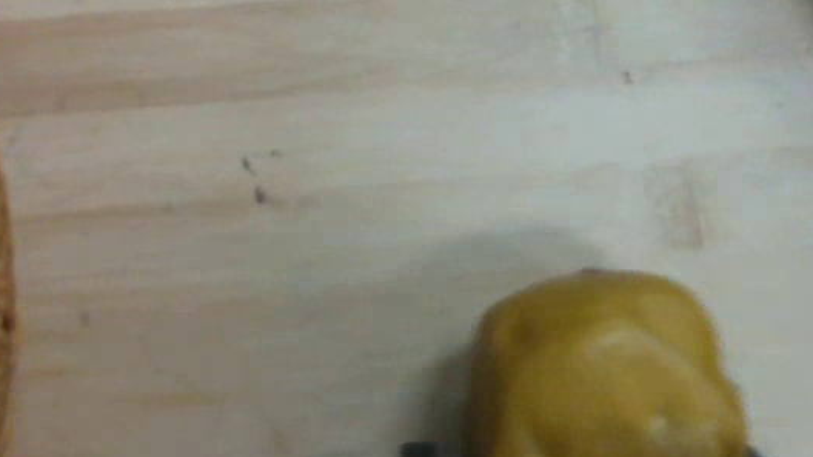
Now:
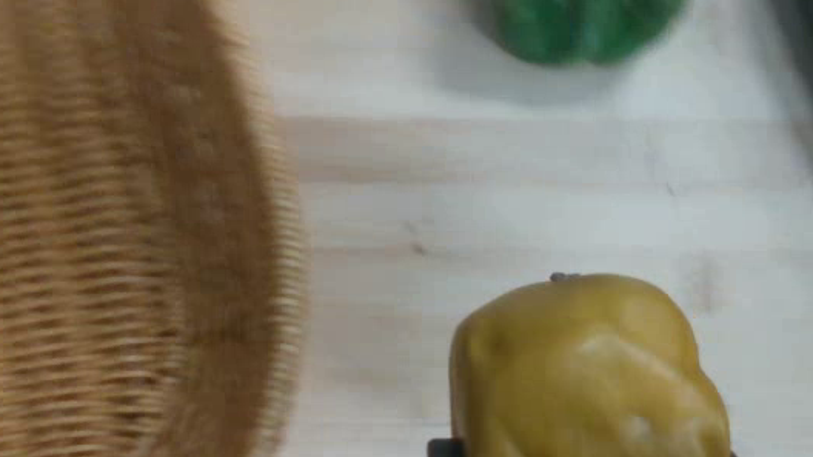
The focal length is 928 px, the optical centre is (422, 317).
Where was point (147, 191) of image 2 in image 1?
out of view
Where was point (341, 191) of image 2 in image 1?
[140, 120]
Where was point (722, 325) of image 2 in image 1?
[719, 265]
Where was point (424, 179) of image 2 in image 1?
[264, 92]
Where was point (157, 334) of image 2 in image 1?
out of view
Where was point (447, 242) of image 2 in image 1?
[307, 182]
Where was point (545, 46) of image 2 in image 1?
out of view
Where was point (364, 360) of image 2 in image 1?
[198, 370]
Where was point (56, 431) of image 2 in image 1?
out of view
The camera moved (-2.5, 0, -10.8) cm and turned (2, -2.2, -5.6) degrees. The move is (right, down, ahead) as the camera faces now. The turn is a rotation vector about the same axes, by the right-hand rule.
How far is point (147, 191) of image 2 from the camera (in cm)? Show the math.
In image 1: out of view, so can't triangulate
Depth by eye ≈ 31.7 cm
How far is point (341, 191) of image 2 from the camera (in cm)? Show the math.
In image 1: (140, 120)
Lens distortion: small
Corrected for the turn = (140, 120) rotated by (-2, 2.2, 5.6) degrees = (199, 131)
Shift in x = 199 - 341 = -142 px
Pixels from centre = 199 - 422 = -223 px
Depth = (focal length × move right - pixels from centre × move ahead) / shift = (928 × (-2.5) - (-223) × (-10.8)) / (-142) = (-2320 - 2408.4) / (-142) = -4728.4 / (-142) = 33.3 cm
